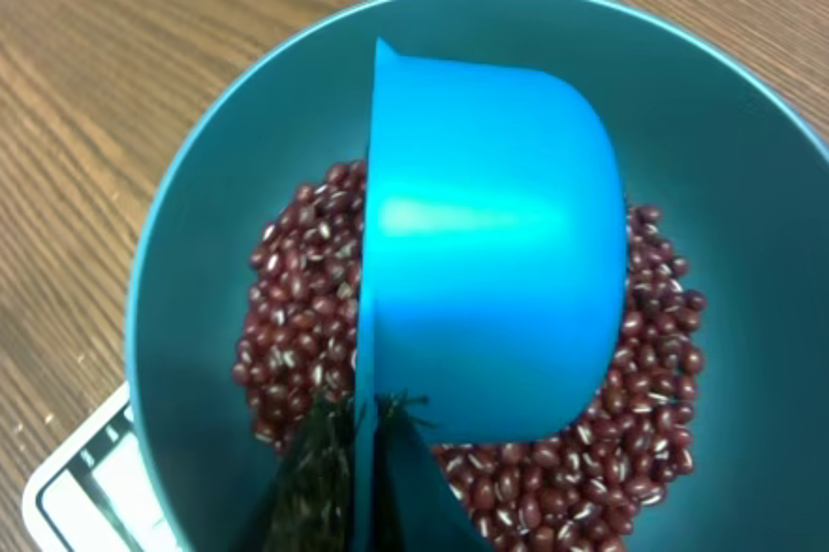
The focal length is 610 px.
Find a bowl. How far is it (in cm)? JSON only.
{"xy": [811, 427], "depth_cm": 14.1}
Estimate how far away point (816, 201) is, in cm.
14.5
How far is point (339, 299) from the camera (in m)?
0.178
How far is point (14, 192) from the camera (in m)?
0.252
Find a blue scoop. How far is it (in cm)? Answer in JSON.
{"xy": [493, 288], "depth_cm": 9.5}
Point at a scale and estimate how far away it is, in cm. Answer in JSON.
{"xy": [91, 507], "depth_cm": 19.3}
